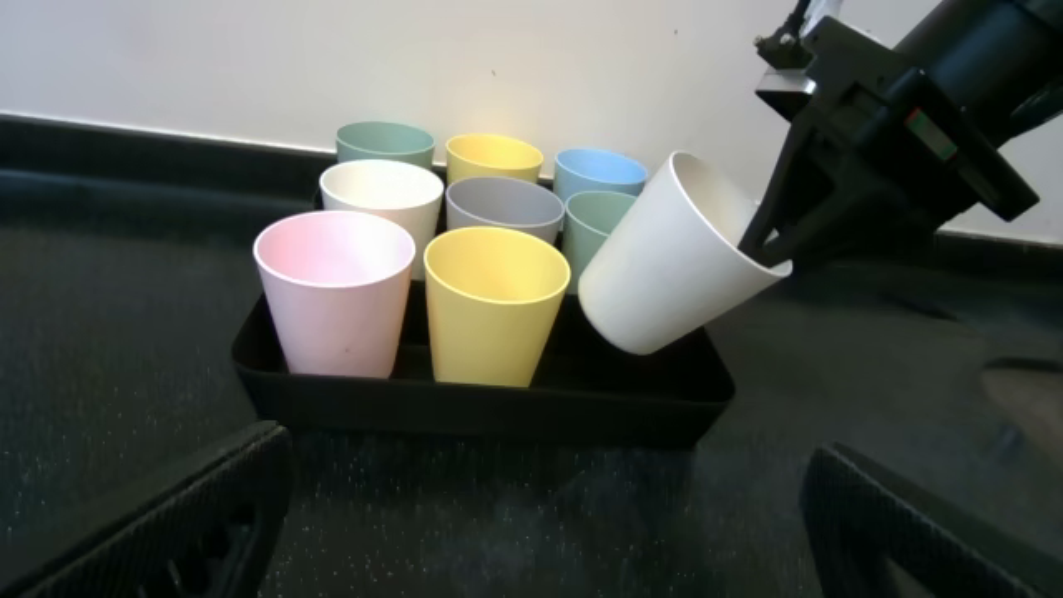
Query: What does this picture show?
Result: A robotic gripper holds a tilted cup by its rim over a tray of pastel-coloured cups on a dark surface.
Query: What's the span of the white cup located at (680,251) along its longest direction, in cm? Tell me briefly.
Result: Somewhere around 9 centimetres.
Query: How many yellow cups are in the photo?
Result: Two
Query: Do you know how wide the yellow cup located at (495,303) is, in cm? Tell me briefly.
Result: 6 centimetres wide.
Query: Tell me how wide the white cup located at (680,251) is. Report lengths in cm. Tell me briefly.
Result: About 6 centimetres.
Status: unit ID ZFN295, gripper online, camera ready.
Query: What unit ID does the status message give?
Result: ZFN295
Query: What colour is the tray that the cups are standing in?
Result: Black
